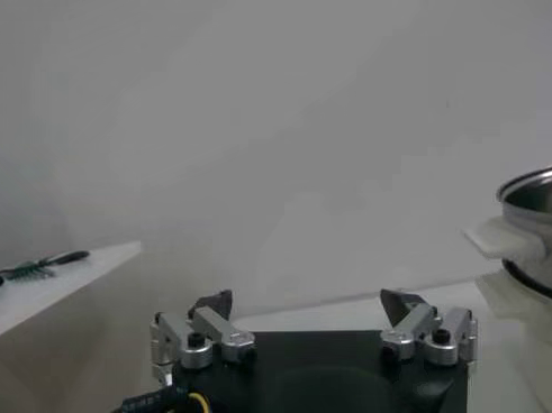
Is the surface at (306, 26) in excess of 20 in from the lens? yes
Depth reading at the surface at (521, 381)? Approximately 16.0 in.
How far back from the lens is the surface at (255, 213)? 28.3 in.
